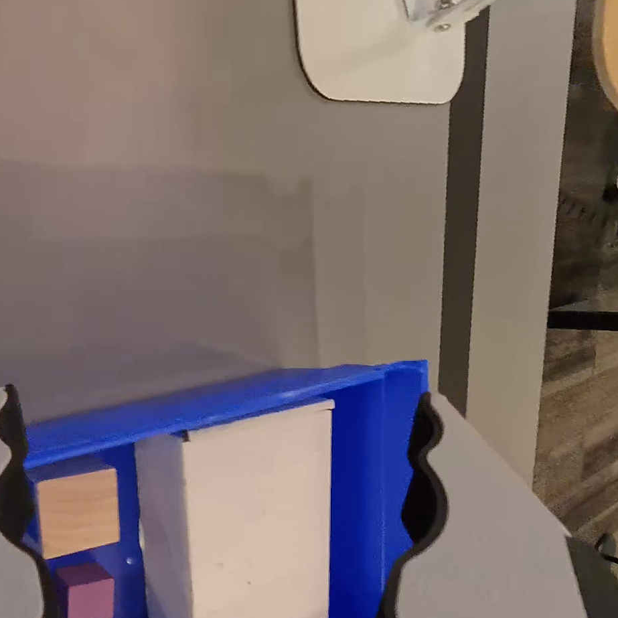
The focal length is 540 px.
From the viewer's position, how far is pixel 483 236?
53.6 cm

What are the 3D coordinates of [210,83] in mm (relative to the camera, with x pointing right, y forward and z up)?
(-59, 332, 117)

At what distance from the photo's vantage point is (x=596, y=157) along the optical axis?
231.9 centimetres

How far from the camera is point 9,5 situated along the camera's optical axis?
0.846 ft

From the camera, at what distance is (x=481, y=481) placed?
0.10 m

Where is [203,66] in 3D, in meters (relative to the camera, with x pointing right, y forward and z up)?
(-0.062, 0.329, 0.125)

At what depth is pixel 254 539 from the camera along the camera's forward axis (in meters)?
0.28

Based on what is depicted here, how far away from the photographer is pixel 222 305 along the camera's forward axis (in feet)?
1.11

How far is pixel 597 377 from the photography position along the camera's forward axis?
2.58 meters

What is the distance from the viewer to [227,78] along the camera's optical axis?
0.34 m

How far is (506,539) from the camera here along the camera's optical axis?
85 millimetres
